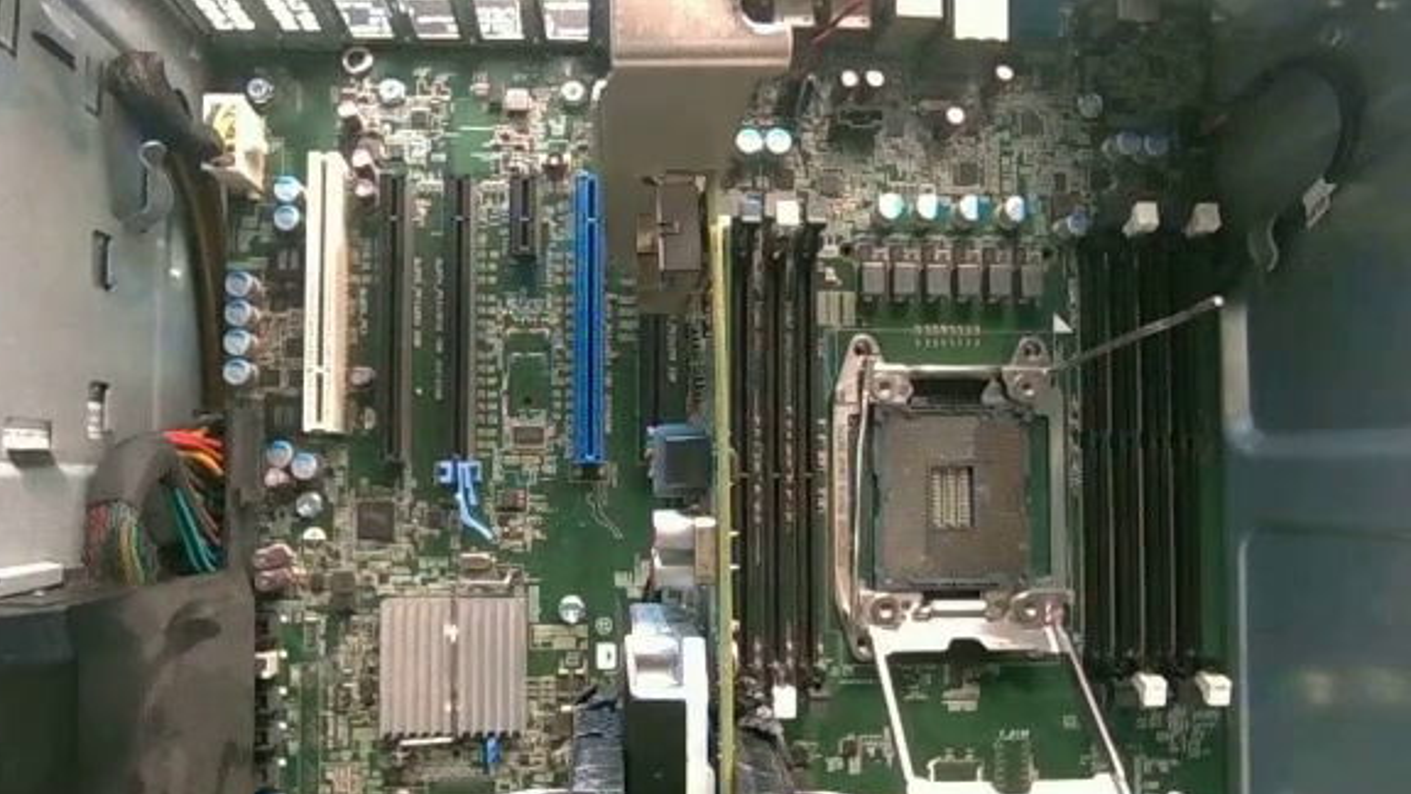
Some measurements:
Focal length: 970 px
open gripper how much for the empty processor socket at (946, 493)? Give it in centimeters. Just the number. 4.9
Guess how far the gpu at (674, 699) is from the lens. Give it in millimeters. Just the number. 122
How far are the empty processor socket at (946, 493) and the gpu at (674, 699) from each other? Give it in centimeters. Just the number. 21.1
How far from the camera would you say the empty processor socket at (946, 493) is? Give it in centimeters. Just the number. 30.8
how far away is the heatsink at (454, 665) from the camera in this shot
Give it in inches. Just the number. 11.7
